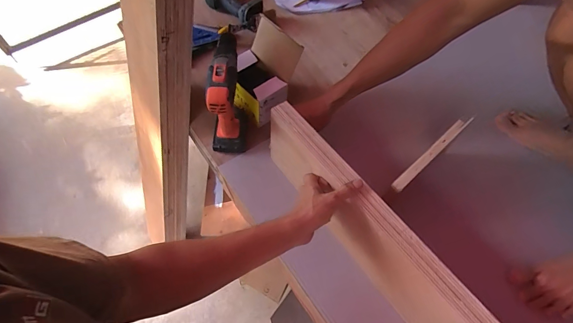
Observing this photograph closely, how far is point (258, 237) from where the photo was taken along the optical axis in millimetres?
478

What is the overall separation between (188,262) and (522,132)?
799mm

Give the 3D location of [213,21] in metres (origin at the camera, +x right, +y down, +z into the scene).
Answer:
(-0.242, -0.458, 1.099)

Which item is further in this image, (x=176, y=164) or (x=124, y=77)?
(x=124, y=77)

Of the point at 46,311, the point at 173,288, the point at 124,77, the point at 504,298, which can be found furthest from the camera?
the point at 124,77

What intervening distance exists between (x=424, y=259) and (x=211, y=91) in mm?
449

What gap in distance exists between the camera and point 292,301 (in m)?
1.04

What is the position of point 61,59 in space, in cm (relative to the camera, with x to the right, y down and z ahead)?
(-150.0, -67.6, 214.6)

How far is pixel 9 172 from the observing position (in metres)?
1.68

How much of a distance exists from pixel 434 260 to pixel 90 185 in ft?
5.59

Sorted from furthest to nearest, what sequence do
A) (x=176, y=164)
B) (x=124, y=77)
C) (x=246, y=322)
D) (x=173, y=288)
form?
(x=124, y=77)
(x=246, y=322)
(x=176, y=164)
(x=173, y=288)

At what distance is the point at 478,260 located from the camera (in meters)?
0.70

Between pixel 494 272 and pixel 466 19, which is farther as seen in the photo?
pixel 494 272

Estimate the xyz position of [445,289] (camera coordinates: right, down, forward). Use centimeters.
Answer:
(22.6, 18.3, 50.1)

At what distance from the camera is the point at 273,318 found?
1.04 m

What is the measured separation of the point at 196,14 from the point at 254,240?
912mm

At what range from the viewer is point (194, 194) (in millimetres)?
1677

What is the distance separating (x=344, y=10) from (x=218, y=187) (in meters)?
0.71

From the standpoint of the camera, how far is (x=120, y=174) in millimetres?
1676

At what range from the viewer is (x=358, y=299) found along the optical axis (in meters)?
0.72

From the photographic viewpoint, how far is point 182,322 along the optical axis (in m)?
1.35

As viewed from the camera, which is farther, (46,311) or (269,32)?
(269,32)

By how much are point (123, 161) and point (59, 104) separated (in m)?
0.66
